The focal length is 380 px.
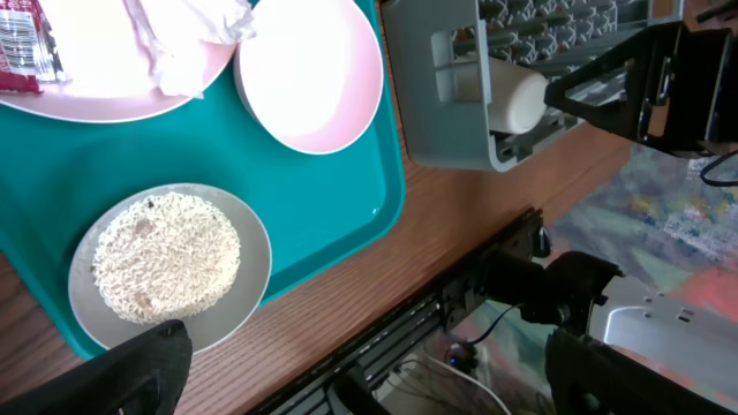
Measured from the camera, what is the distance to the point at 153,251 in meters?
0.260

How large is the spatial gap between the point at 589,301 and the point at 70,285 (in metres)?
0.424

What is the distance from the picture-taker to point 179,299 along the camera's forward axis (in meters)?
0.274

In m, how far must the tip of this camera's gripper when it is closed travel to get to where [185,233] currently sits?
0.222

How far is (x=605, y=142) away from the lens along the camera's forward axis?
2.363ft

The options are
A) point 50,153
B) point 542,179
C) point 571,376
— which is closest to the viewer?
point 571,376

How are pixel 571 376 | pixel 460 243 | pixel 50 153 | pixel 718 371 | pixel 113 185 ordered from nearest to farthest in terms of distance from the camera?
pixel 571 376
pixel 50 153
pixel 113 185
pixel 718 371
pixel 460 243

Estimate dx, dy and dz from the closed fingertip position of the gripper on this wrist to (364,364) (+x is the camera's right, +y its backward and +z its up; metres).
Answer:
(-0.005, -0.316, -0.138)

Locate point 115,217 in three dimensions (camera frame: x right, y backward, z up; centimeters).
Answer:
(-16.8, -24.5, -0.6)

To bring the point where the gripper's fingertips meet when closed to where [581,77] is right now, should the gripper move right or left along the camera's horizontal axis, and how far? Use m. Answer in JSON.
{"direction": "right", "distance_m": 0.152}

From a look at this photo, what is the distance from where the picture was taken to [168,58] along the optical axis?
23.3cm

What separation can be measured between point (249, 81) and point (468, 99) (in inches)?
7.31

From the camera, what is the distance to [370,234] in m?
0.384

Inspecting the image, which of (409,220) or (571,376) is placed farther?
(409,220)

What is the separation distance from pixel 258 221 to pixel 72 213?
0.380 feet

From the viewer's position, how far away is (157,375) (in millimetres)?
81

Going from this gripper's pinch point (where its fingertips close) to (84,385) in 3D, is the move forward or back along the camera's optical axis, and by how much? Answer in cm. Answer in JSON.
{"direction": "back", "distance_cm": 3.4}

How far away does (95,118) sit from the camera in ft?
0.725

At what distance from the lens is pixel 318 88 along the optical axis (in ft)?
1.046

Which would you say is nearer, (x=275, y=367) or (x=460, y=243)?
(x=275, y=367)

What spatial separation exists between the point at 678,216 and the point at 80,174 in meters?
1.021

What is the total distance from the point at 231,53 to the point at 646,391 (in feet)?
0.897

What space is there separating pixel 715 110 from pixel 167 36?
33.6 centimetres

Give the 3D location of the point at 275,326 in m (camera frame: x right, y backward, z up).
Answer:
(-0.089, -0.350, -0.111)

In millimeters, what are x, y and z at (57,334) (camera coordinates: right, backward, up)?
(-209, -247, -84)

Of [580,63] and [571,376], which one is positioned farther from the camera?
[580,63]

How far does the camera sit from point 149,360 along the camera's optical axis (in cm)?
7.8
